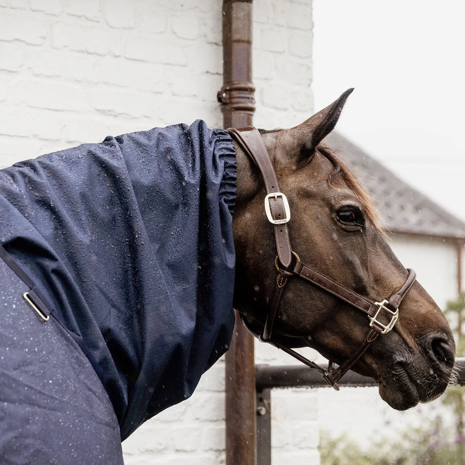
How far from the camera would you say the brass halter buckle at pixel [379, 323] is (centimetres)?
It's about 162.7 cm away.

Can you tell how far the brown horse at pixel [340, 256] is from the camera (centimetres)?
Around 161.3 cm.

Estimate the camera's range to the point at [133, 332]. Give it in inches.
About 56.5 in.

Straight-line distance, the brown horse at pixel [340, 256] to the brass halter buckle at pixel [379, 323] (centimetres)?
Around 14.7 cm, point to point.

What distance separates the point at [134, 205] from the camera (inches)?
Its depth is about 57.1 in.

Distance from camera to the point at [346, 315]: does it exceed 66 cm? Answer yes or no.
Yes.

